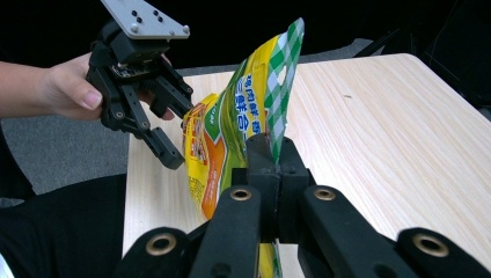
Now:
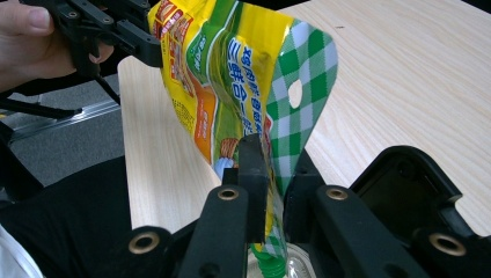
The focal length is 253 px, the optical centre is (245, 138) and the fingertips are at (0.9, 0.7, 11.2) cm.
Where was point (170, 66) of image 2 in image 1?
[191, 145]
